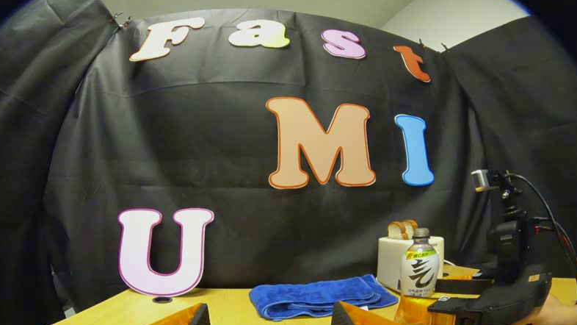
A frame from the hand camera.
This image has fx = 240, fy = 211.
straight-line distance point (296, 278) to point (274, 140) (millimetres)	514
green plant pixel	green plant not visible
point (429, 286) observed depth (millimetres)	278
